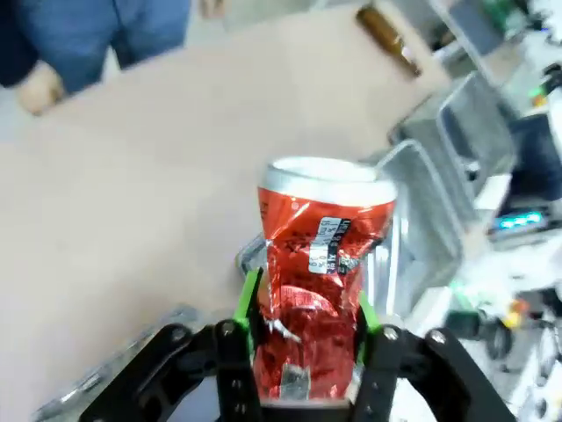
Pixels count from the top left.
What's the range from the camera to the dented red can @ (320, 265)? Report lengths in centimeters. Just the number.
Answer:
11.5
What's the range from the camera to the spot at pixel (318, 120)? Report lengths in centimeters. Just the number.
Answer:
44.4
What's the range from the camera to the spot at pixel (196, 139)? Report lengths in centimeters. Just the number.
Answer:
35.9
What's the range from the camera to the spot at pixel (289, 411)? Report lengths in centimeters. Just the number.
Answer:
8.1
